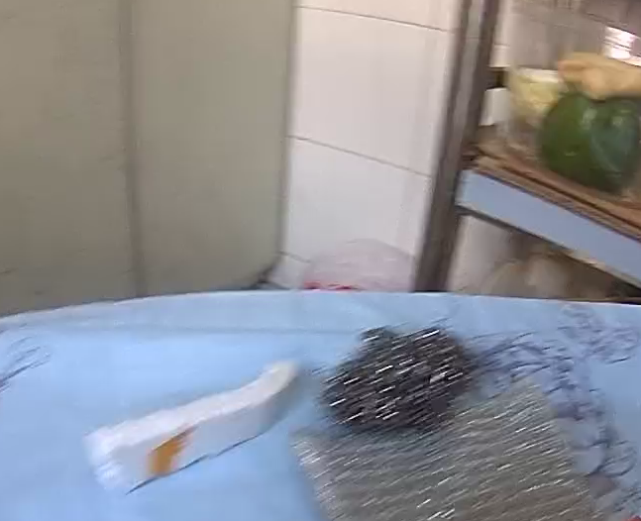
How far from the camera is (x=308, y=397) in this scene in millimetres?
287

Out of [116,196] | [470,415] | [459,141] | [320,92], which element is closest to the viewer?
[470,415]

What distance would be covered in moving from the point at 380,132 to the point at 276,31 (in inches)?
9.93

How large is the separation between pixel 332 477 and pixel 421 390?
0.052 meters

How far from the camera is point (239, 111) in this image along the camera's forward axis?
39.89 inches

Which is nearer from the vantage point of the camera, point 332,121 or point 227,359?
point 227,359

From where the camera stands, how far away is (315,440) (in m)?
0.256

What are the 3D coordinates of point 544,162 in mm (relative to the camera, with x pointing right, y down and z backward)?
(200, -95, -524)

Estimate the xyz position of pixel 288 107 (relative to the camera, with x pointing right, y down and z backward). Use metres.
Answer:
(-0.055, -0.290, -1.126)

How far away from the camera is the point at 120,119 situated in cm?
79.6

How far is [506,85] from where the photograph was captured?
1.816ft

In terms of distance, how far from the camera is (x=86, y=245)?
815mm

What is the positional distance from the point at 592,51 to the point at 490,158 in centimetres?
14.2

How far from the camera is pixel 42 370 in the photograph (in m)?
0.274

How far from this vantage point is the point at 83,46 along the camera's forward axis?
70.1 cm

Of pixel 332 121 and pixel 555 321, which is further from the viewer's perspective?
pixel 332 121

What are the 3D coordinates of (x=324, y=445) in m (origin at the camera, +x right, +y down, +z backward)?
(0.002, 0.079, -0.254)

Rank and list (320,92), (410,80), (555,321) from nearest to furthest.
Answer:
(555,321)
(410,80)
(320,92)

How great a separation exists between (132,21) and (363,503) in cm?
72.5

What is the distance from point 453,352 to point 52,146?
24.78 inches

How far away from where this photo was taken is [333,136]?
1.107 metres

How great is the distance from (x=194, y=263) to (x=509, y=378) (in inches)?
31.67

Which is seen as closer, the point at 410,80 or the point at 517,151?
the point at 517,151
